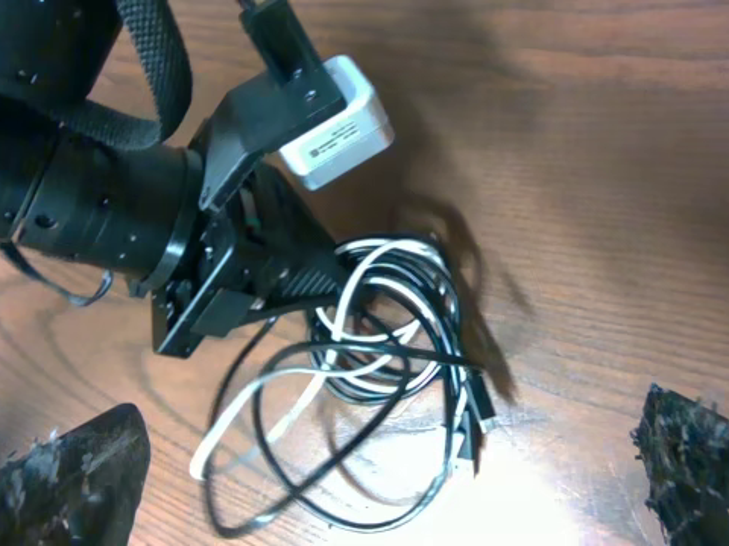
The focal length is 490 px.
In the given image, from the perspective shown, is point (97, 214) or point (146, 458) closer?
point (146, 458)

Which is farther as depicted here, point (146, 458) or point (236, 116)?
point (236, 116)

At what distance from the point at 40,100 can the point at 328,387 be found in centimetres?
21.0

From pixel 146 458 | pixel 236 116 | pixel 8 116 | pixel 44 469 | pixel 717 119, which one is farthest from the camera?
pixel 717 119

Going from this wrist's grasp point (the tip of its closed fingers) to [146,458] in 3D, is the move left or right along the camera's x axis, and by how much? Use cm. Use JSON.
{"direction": "left", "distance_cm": 4.6}

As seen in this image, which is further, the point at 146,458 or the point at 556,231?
the point at 556,231

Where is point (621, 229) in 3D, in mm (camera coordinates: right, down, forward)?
(131, -22, 246)

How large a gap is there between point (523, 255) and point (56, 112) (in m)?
0.22

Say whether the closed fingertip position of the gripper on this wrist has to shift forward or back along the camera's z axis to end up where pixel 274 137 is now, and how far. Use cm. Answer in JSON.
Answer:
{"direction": "forward", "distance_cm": 7.7}

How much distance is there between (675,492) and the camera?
3.26 inches

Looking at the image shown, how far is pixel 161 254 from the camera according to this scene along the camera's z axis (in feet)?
0.62

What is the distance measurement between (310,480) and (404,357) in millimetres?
103

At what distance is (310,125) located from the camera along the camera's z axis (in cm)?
17.1

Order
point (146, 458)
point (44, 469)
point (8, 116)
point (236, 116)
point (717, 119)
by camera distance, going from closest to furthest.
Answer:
point (44, 469) < point (146, 458) < point (8, 116) < point (236, 116) < point (717, 119)

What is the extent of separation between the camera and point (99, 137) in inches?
6.51

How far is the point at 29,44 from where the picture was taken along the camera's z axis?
5.17 inches

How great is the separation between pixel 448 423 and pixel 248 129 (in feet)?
0.57

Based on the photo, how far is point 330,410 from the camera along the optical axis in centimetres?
29.8

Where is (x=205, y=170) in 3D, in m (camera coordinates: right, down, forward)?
(-0.062, -0.040, 0.193)

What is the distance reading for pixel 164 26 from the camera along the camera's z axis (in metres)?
0.14

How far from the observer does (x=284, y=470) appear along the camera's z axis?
0.30 metres

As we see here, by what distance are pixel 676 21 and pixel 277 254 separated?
0.24 m

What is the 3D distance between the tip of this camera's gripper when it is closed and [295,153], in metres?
0.12

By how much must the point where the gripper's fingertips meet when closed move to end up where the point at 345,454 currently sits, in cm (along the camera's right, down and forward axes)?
(-1.4, 7.2, 19.5)

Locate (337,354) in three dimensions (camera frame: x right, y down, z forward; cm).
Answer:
(-1.5, 4.6, 28.1)

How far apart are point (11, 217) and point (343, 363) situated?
6.87 inches

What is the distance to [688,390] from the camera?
0.733 ft
